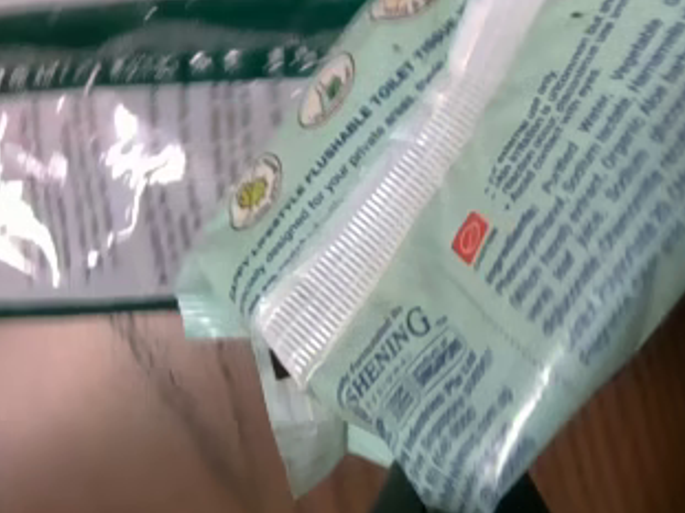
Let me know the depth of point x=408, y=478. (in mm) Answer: Roughly 84 mm from the viewpoint.
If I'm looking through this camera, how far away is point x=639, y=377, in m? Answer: About 0.169 m from the camera.
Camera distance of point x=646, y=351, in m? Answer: Point x=646, y=351 sits about 0.168 m away.
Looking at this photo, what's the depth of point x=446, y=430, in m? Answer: That's 0.085 m.
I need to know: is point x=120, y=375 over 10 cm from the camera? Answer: Yep
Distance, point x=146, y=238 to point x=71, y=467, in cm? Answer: Estimated: 6.8 cm.
